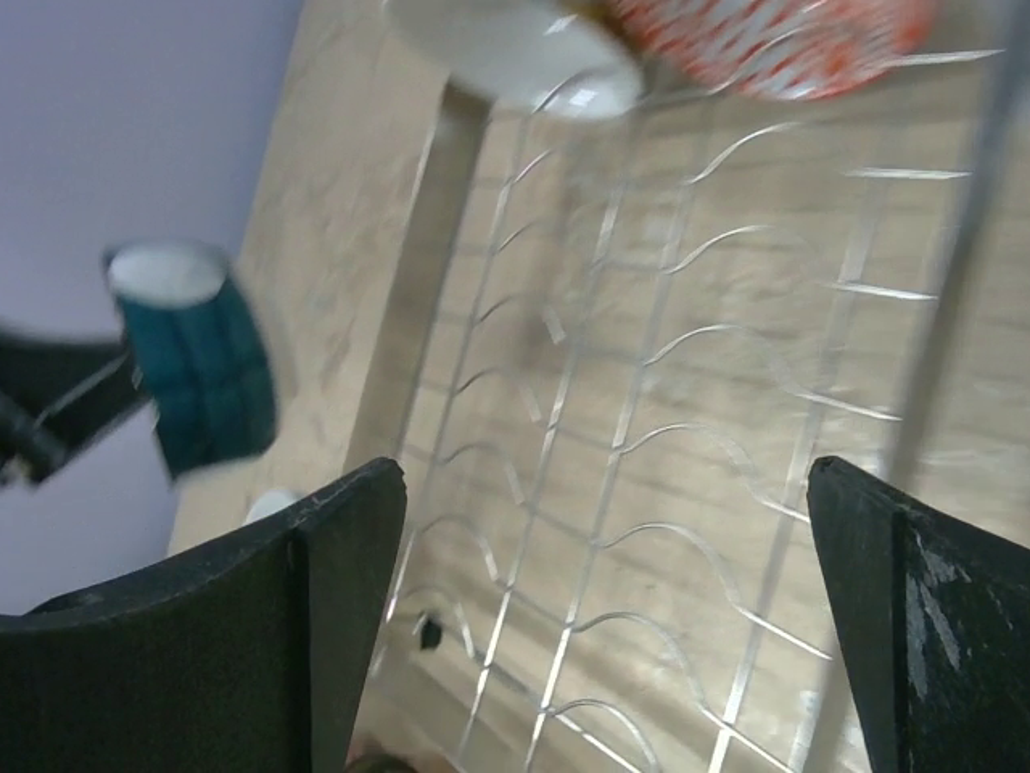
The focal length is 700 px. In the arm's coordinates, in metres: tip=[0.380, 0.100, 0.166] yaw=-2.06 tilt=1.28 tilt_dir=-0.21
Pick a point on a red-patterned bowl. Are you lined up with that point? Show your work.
Red-patterned bowl: at (782, 49)
Going straight down, the gripper lands at: (889, 521)
Error right in the picture ≈ -0.001 m
Error up in the picture ≈ 0.176 m
Picture right, in the arm's axes = (cos(yaw), sin(yaw)) = (cos(-2.06), sin(-2.06)) = (-0.470, -0.883)
Picture up, in the arm's axes = (-sin(yaw), cos(yaw)) = (0.883, -0.470)
Move = error right × picture right + error up × picture up = -0.001 × (-0.470, -0.883) + 0.176 × (0.883, -0.470) = (0.156, -0.082) m
Goal = tip + move = (0.380, 0.100) + (0.156, -0.082) = (0.536, 0.018) m
Distance to move = √(0.156² + (-0.082)²) = 0.176 m
Lined up (within 0.02 m)? 0.176 ≥ 0.02, so no
